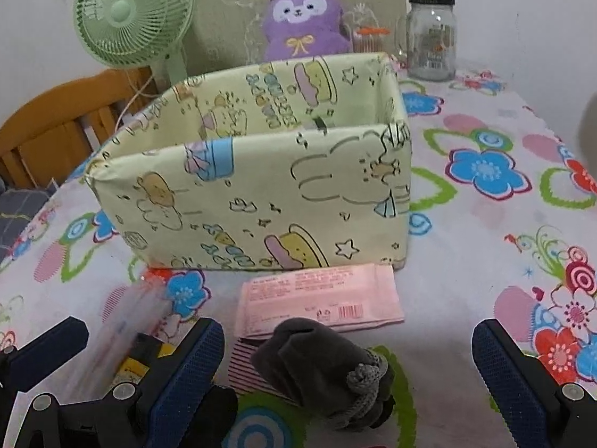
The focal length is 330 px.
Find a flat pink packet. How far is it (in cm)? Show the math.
Pixel: (321, 299)
Opposite edges: (237, 308), (397, 293)
Apparent size = √((397 − 237)² + (308 − 293)²) = 161 px
True size ≈ 9.4 cm
Distance from the camera = focal length × true size / apparent size = 330 × 9.4 / 161 = 19.3 cm
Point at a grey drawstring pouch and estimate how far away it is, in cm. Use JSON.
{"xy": [323, 373], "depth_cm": 11.3}
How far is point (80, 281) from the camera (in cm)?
21.8
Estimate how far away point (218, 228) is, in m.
0.18
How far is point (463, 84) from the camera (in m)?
0.46
